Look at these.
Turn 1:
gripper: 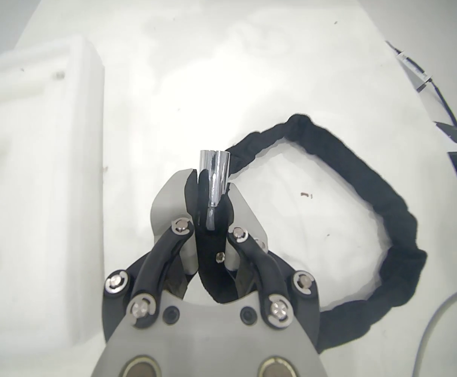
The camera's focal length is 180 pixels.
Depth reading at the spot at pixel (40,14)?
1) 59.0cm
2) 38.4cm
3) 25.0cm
3

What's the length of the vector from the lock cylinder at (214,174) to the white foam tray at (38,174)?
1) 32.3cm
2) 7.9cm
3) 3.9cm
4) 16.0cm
4

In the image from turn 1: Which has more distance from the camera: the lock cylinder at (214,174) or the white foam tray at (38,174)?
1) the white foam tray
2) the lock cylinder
1

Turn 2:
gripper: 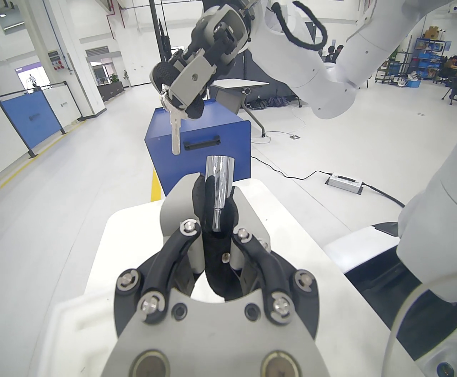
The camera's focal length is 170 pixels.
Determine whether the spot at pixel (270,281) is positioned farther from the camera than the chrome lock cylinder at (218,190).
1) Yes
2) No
2

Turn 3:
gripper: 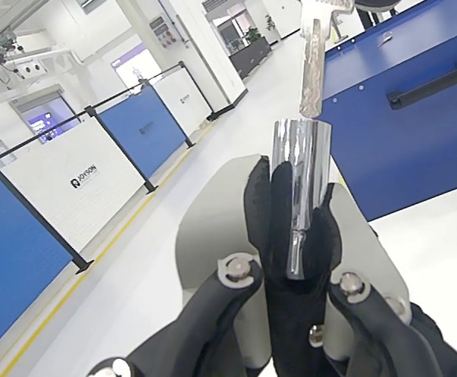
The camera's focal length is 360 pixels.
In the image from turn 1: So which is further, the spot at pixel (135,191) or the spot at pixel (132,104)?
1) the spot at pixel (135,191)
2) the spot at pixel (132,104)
2

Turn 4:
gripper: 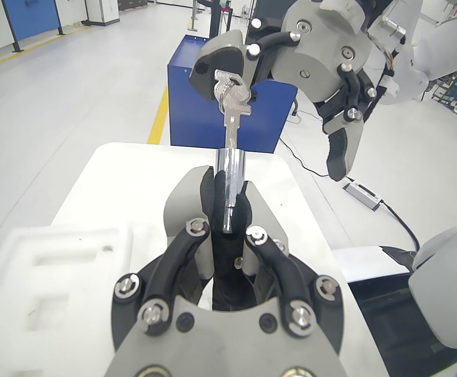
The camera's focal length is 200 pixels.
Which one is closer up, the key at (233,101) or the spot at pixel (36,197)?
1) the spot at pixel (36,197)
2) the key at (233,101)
2

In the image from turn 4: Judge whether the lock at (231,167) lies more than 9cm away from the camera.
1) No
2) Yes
2

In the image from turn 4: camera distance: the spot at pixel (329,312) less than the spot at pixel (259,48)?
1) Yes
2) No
1

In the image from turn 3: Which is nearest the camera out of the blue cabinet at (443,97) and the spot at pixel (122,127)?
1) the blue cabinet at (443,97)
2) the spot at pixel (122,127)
1

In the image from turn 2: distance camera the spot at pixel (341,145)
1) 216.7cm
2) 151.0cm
1

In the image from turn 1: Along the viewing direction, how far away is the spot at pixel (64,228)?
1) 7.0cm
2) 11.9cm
2

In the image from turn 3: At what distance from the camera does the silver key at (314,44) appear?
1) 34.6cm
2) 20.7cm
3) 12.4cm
3

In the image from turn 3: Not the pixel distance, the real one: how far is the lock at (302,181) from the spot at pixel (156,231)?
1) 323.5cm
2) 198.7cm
1

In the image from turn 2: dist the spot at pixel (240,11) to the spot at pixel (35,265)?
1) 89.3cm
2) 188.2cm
2

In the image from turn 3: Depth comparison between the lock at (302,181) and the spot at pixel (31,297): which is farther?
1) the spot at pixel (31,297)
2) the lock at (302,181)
1

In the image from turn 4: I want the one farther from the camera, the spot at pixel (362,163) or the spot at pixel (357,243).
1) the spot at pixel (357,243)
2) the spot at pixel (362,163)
2

